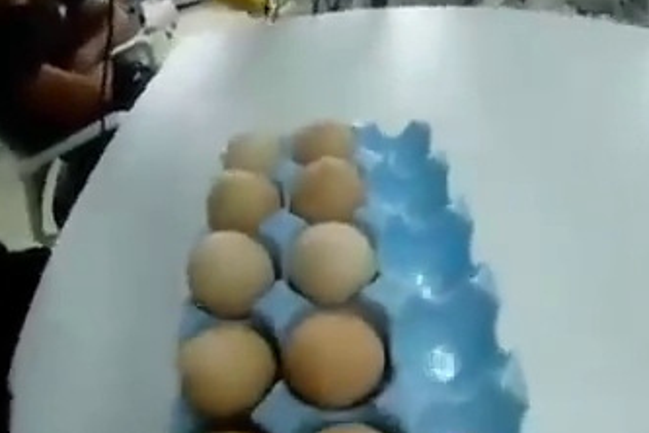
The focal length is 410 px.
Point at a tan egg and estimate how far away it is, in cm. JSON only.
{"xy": [229, 264], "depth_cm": 17.4}
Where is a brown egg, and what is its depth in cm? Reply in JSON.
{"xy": [225, 361], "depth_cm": 14.5}
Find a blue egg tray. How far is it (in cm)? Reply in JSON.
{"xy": [451, 391], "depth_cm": 15.4}
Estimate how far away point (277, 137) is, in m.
0.251
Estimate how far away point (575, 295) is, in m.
0.203
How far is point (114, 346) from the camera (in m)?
0.204
